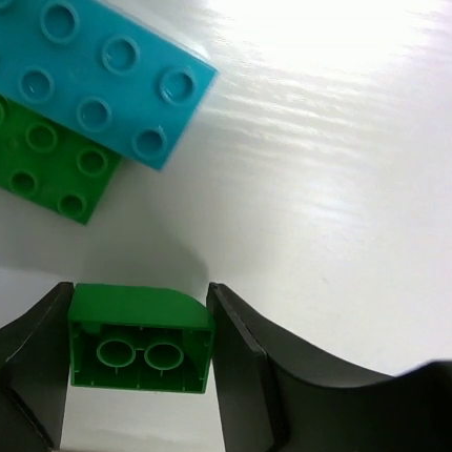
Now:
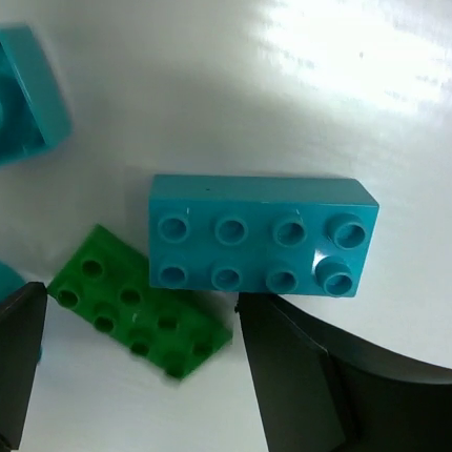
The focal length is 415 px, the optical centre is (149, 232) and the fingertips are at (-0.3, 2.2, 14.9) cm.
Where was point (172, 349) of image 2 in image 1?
[62, 175]
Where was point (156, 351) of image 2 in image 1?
[43, 183]
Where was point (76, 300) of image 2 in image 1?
out of view
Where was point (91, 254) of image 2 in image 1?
out of view
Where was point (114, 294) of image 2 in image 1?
out of view
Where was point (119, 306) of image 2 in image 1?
out of view
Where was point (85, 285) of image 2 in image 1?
out of view
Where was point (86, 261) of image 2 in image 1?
out of view
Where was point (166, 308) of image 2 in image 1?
[36, 117]
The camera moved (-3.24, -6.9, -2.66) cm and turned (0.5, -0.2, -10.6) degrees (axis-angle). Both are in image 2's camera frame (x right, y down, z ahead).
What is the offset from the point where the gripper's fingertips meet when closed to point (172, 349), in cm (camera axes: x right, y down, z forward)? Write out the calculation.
In image 1: (62, 175)
Lens distortion: small
Without the rotation = (62, 175) rotated by (-0.5, 0.2, 10.6) degrees = (75, 164)
Shift in y = 164 - 349 = -185 px
Pixels from centre = 164 - 232 = -68 px
Depth = (focal length · move down - pixels from centre · move ahead) / shift = (415 · (-6.9) - (-68) · (-2.66)) / (-185) = (-2863.5 - 180.88) / (-185) = -3044.38 / (-185) = 16.5 cm
Right of the camera = (x - centre x) · depth / focal length = (172 - 149) · 16.5 / 415 = 0.9 cm
Down from the camera = (y - centre y) · depth / focal length = (349 - 232) · 16.5 / 415 = 4.7 cm
From the fingertips = (right, down, depth) - fingertips = (0.9, 4.7, 16.5) - (-0.3, 2.2, 14.9) = (1.2, 2.5, 1.6) cm
Between the fingers? no
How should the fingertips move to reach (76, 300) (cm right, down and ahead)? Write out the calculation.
In image 1: out of view, so can't triangulate
Estimated depth ≈ 14.8 cm
Right of the camera = (x - centre x) · depth / focal length = (76 - 149) · 14.8 / 415 = -2.6 cm
Down from the camera = (y - centre y) · depth / focal length = (300 - 232) · 14.8 / 415 = 2.4 cm
From the fingertips = (right, down, depth) - fingertips = (-2.6, 2.4, 14.8) - (-0.3, 2.2, 14.9) = (-2.3, 0.2, -0.1) cm
Between the fingers? maybe
